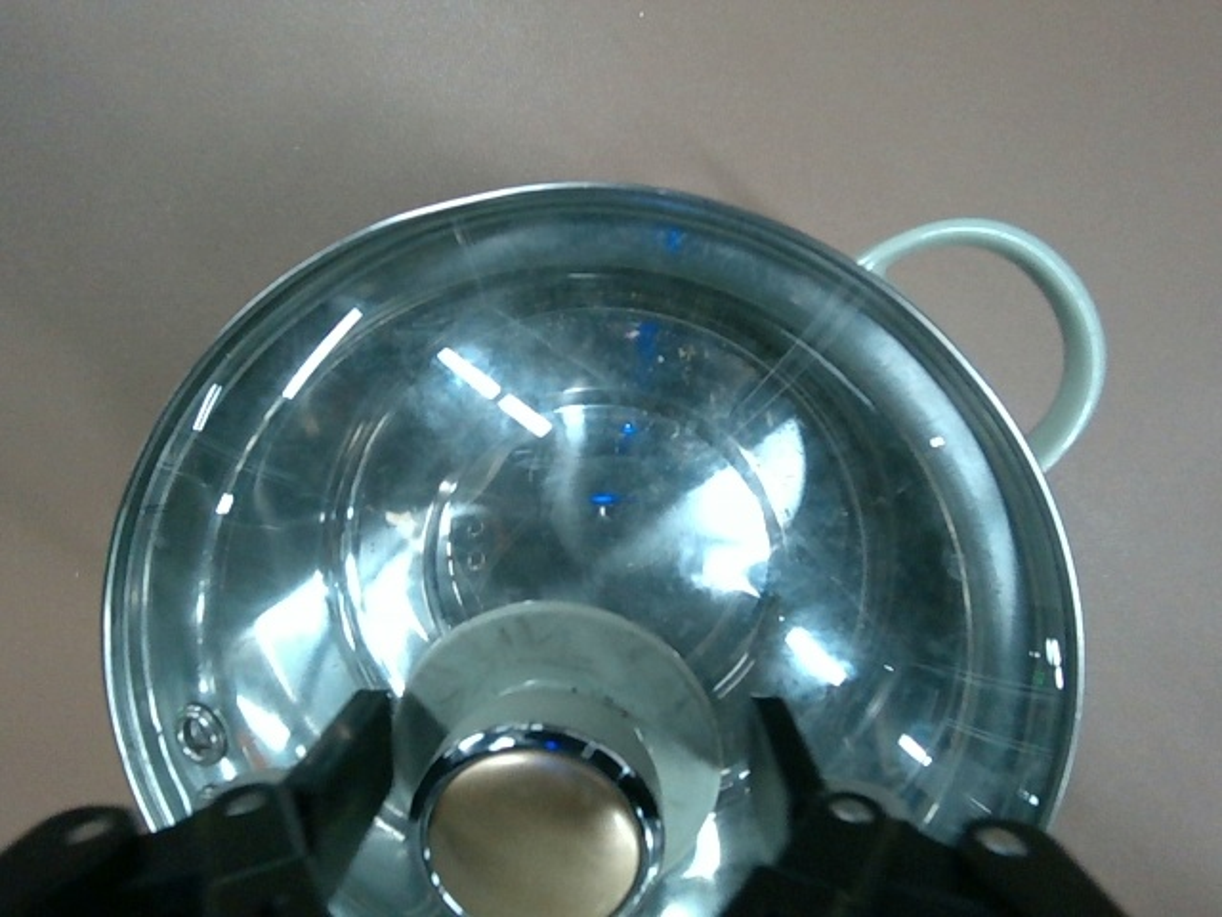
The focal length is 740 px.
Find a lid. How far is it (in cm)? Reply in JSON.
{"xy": [638, 405], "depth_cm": 23.4}
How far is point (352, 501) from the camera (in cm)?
22.5
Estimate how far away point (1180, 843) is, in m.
0.326
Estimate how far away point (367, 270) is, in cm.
17.1
